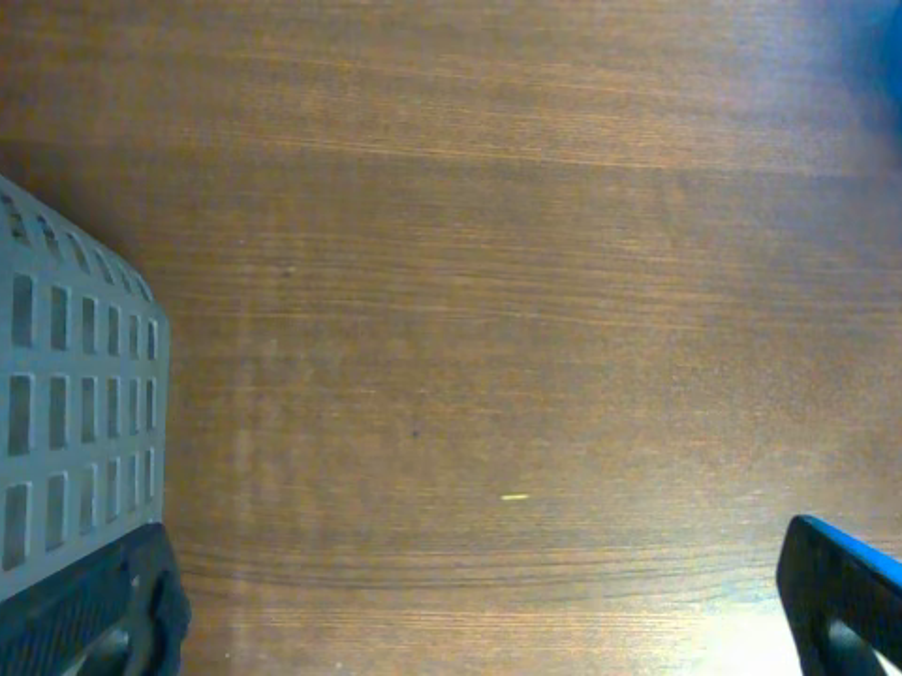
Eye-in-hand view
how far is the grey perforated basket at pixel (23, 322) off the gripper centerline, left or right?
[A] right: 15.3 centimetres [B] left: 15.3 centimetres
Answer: [B] left: 15.3 centimetres
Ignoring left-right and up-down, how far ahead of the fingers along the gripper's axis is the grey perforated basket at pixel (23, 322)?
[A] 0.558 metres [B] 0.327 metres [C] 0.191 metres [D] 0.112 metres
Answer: [D] 0.112 metres
